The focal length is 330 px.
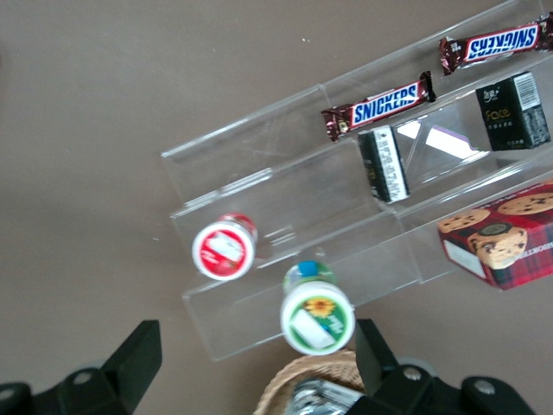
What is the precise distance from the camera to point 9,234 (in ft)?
1.59

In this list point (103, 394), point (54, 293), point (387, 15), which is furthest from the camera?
point (54, 293)

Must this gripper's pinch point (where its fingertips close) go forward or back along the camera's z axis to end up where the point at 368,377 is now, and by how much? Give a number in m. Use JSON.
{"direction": "back", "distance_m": 0.037}

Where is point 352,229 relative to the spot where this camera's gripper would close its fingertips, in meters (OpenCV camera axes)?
(0.081, -0.032, 0.176)

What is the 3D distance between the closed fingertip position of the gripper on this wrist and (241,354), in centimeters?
39.2

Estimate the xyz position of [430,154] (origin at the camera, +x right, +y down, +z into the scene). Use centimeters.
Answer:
(19.6, -7.0, 43.2)

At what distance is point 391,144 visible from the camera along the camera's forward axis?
0.32 meters

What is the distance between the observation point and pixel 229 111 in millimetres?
461

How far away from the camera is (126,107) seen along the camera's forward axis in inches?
18.18

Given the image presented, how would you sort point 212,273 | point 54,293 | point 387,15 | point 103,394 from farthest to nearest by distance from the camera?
point 54,293 > point 387,15 > point 212,273 > point 103,394

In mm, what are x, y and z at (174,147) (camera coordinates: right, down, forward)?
(-150, -85, 468)

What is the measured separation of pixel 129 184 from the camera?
0.47 meters

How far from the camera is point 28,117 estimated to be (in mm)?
464

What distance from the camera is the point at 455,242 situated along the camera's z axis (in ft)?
0.96

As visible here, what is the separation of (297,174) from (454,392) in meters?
0.39

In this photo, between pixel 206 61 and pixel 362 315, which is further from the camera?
pixel 362 315

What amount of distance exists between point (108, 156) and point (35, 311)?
0.26 metres

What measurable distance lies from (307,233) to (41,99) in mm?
417

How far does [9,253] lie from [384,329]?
0.57 meters

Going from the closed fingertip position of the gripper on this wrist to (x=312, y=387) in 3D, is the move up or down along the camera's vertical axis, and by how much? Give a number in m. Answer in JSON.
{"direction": "down", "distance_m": 0.182}

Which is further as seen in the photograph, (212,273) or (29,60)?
(29,60)

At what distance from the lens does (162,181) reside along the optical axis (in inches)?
18.65

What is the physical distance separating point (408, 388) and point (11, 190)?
578mm

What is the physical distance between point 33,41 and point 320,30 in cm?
39.4

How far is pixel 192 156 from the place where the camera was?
469 mm

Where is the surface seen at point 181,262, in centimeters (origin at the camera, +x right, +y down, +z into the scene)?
(-14.5, 8.0, 48.8)
